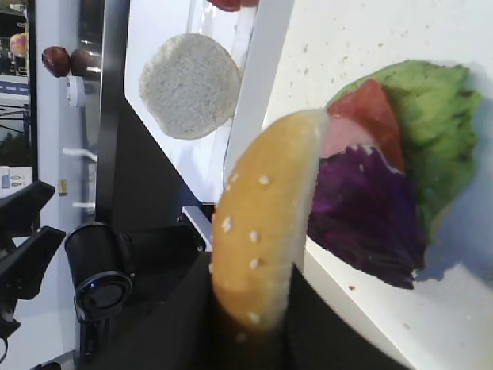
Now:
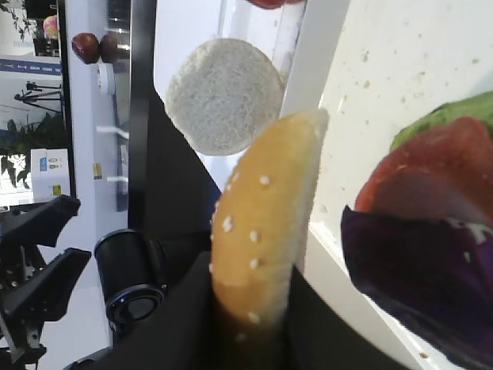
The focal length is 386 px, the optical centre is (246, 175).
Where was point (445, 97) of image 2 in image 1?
[360, 74]
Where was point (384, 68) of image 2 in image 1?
[318, 57]
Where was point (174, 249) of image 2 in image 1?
[142, 240]
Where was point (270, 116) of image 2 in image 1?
[231, 105]
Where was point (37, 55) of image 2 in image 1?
[0, 74]
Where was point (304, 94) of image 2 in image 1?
[258, 83]
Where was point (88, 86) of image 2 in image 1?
[56, 100]
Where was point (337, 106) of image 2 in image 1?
[285, 91]
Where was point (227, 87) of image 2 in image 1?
[192, 77]
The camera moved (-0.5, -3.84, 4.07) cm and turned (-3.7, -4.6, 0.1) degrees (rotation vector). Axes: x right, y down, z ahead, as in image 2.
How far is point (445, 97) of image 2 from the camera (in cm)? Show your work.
In image 1: (360, 74)
Lens distortion: small
Without the rotation = (360, 74) rotated by (3.7, 4.6, -0.1) degrees = (397, 43)
Parallax in y = 43 − 97 = -54 px
Pixels from centre = 43 − 175 = -132 px
Depth = (focal length × move down − pixels from centre × move ahead) / parallax = (386 × (-3.84) − (-132) × 4.07) / (-54) = (-1482.24 − (-537.24)) / (-54) = -945 / (-54) = 17.5 cm
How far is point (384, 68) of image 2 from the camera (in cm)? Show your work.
In image 1: (318, 57)
Lens distortion: small
Without the rotation = (318, 57) rotated by (3.7, 4.6, -0.1) degrees = (352, 26)
Parallax in y = 26 − 68 = -42 px
Pixels from centre = 26 − 175 = -149 px
Depth = (focal length × move down − pixels from centre × move ahead) / parallax = (386 × (-3.84) − (-149) × 4.07) / (-42) = (-1482.24 − (-606.43)) / (-42) = -875.81 / (-42) = 20.9 cm
